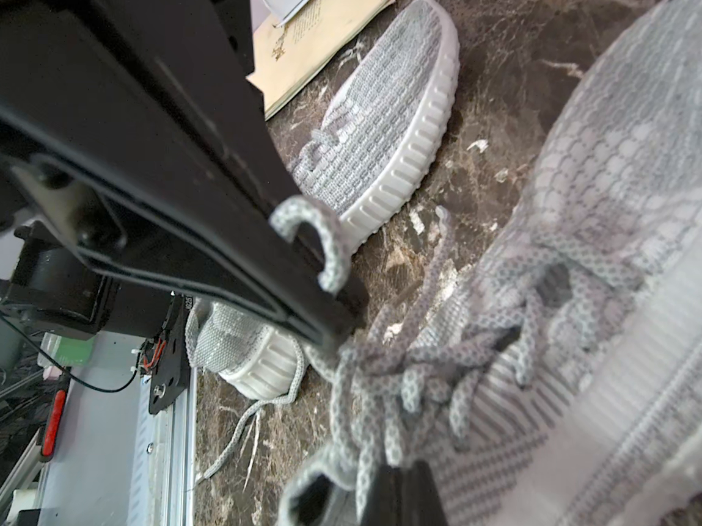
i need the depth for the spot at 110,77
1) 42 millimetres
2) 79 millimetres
2
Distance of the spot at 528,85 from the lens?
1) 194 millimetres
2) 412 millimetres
1
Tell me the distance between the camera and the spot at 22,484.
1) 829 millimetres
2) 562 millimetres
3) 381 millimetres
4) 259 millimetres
1
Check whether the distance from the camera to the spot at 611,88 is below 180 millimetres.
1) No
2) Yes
2
